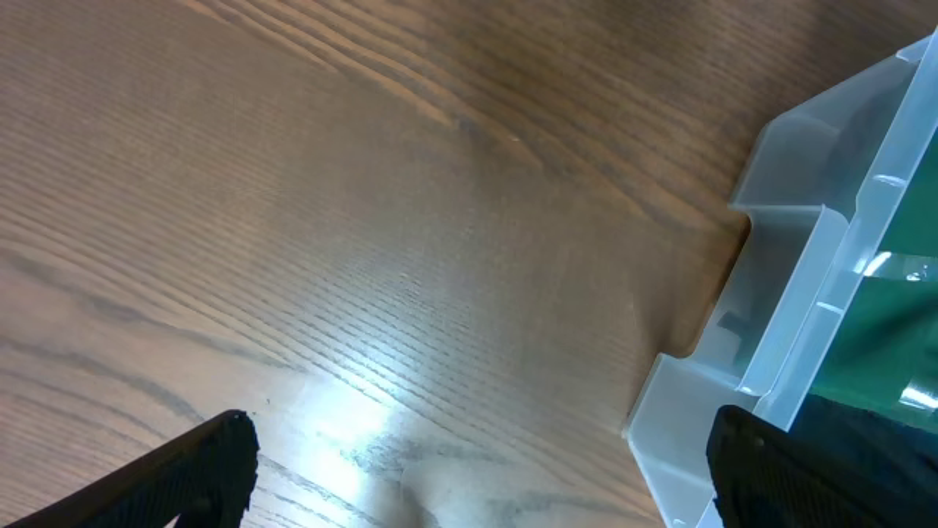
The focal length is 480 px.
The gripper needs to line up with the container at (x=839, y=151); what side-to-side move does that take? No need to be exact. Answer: 19 cm to the right.
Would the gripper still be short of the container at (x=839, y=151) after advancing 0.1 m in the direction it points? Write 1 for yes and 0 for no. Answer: 1
